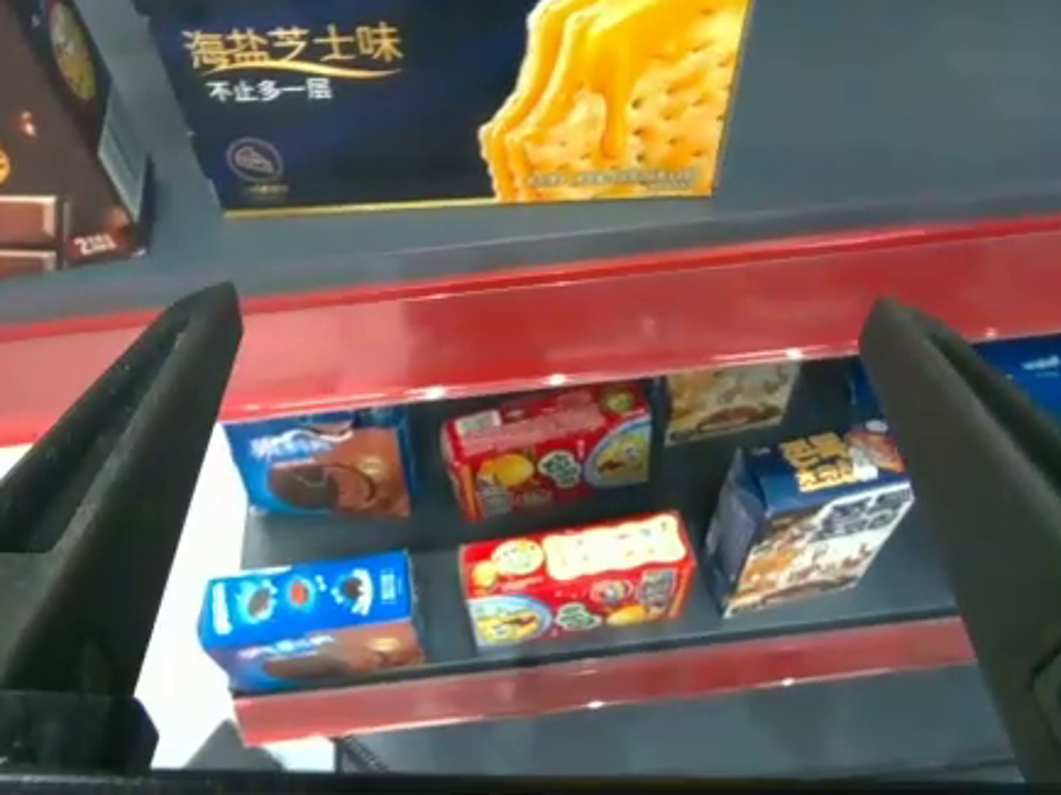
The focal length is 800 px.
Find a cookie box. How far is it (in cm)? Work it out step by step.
Position in the image: (309, 622)
Edge pixels: (202, 639), (412, 606)
Apparent span = √((412 - 202)² + (639 - 606)²) = 213 px
Physical span ≈ 13.0 cm
Distance from the camera = focal length · physical span / apparent span = 800 · 13.0 / 213 = 48.8 cm
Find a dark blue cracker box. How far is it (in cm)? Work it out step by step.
Position in the image: (321, 463)
Edge pixels: (235, 462), (409, 462)
Apparent span = 409 - 235 = 174 px
Physical span ≈ 12.5 cm
Distance from the camera = focal length · physical span / apparent span = 800 · 12.5 / 174 = 57.5 cm
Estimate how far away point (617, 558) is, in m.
0.505
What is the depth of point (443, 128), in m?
0.232
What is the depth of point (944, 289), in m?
0.249
